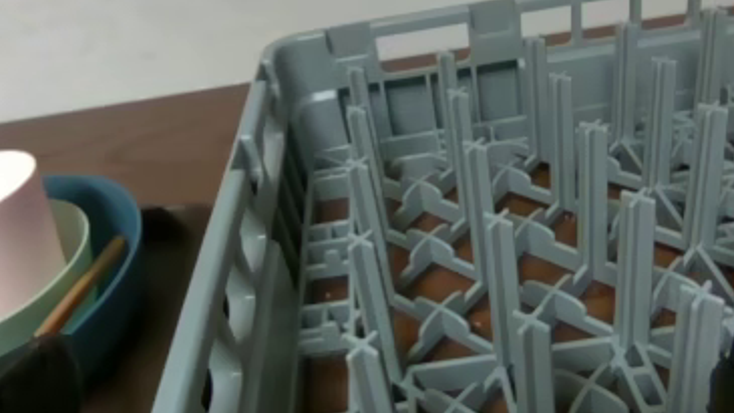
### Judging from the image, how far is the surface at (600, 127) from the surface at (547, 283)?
89 mm.

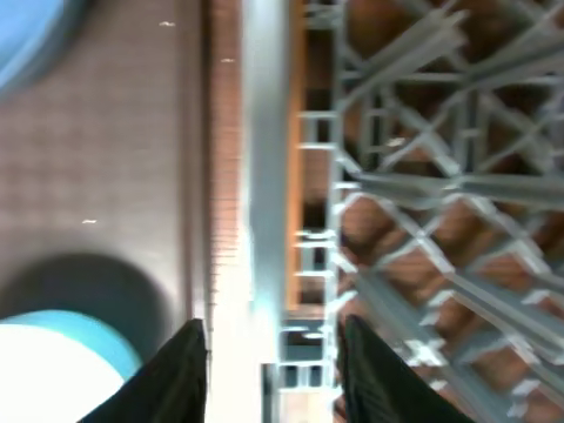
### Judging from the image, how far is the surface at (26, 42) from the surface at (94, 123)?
50 mm.

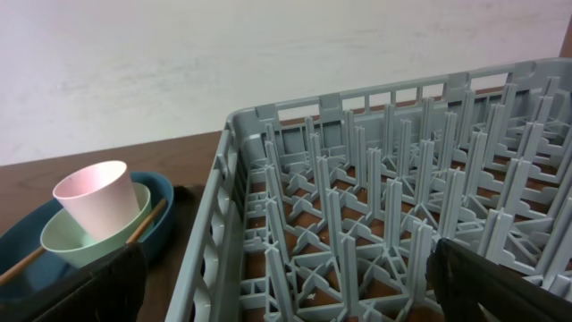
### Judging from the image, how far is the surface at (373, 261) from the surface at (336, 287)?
47 mm.

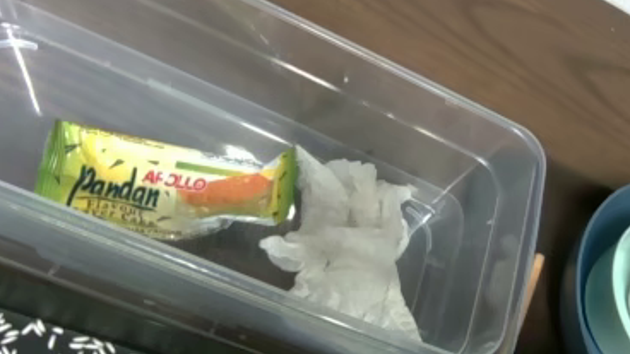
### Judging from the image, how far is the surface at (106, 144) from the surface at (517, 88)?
304 mm.

